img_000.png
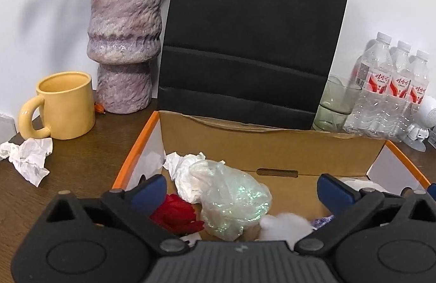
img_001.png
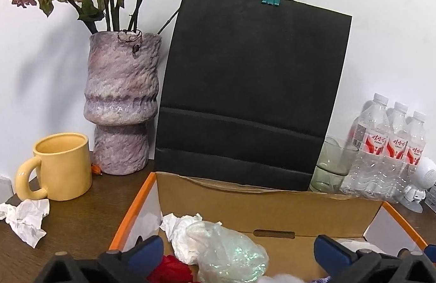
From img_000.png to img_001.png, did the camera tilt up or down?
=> Up.
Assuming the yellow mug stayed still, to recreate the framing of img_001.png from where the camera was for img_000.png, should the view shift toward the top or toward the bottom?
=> Toward the top.
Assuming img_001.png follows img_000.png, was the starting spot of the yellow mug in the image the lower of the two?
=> No.
